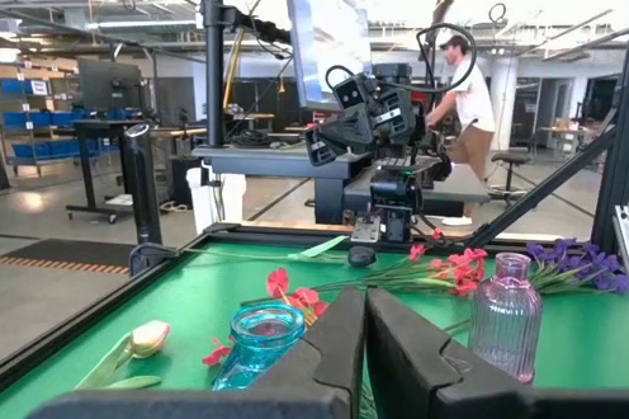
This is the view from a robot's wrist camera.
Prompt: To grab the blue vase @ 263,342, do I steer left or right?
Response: I'd say left.

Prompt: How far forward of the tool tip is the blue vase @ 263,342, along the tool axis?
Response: It's 11.7cm.

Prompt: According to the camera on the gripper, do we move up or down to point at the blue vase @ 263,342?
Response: In the picture, down.

